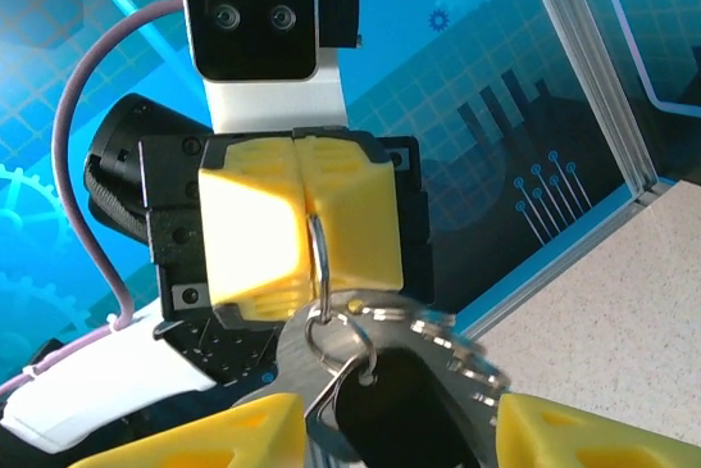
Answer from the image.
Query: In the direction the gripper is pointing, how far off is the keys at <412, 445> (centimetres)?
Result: roughly 0.9 centimeters
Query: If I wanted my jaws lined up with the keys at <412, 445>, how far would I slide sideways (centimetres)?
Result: 0.3 centimeters to the right
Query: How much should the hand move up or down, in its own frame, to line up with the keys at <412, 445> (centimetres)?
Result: 1.8 centimeters down
